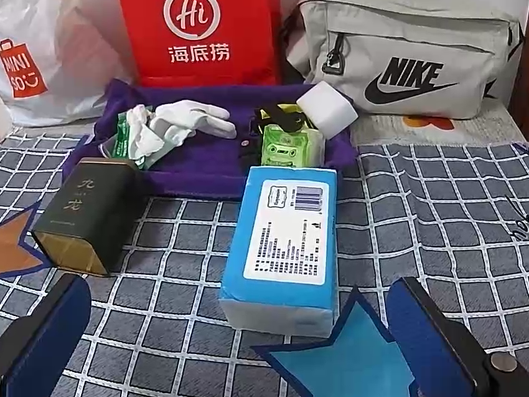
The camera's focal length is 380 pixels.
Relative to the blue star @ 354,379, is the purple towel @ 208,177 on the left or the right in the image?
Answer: left
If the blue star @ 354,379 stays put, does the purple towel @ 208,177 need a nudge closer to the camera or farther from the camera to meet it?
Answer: closer
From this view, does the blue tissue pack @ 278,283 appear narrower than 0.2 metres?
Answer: yes
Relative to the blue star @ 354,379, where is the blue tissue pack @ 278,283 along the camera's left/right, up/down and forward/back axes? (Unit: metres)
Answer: left by 0.061, up by 0.079, forward by 0.021
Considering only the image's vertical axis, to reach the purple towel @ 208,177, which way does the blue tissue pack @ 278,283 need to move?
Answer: up
